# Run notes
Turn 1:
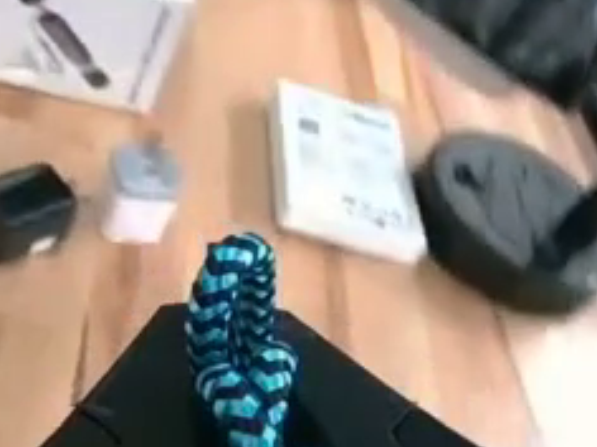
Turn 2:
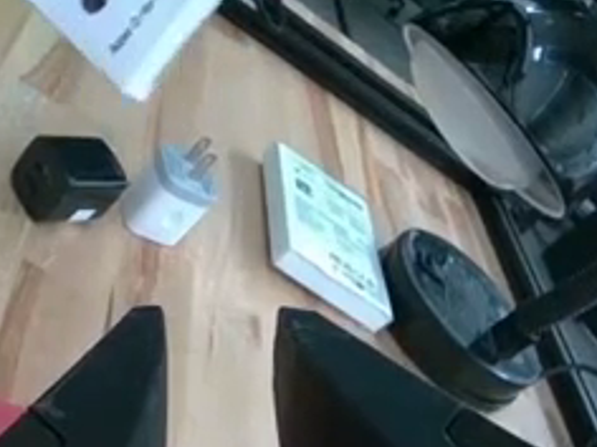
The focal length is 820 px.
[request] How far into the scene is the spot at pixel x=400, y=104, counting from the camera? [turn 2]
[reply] Approximately 80.1cm.
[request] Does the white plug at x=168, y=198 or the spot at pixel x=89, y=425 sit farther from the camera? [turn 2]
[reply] The white plug at x=168, y=198.
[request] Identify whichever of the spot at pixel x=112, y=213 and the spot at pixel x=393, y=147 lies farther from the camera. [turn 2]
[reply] The spot at pixel x=393, y=147.
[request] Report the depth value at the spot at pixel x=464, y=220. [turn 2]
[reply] Approximately 75.2cm.
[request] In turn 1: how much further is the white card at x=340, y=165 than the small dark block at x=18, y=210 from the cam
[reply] Approximately 13.8cm.
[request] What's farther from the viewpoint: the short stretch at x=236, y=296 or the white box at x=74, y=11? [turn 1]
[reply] The white box.
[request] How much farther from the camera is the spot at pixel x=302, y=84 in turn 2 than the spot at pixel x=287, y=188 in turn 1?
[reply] 26.6cm.
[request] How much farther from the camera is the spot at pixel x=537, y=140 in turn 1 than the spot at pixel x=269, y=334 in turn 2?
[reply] 20.6cm.
